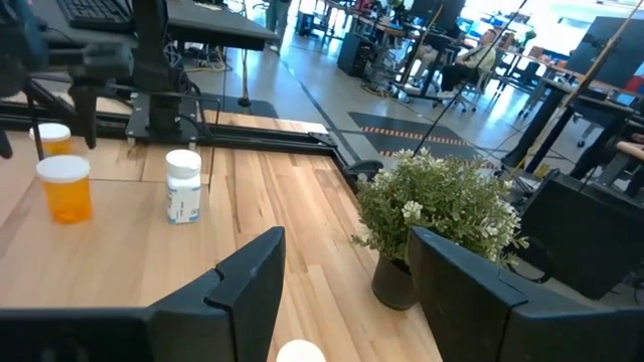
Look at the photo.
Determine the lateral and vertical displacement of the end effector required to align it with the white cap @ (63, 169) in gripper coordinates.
left: 0.287 meters, down: 0.051 meters
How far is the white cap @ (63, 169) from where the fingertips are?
about 0.371 meters
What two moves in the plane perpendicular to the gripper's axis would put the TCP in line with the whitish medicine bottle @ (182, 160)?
left: 0.177 meters, down: 0.054 meters
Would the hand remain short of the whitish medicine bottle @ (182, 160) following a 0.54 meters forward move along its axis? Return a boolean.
false
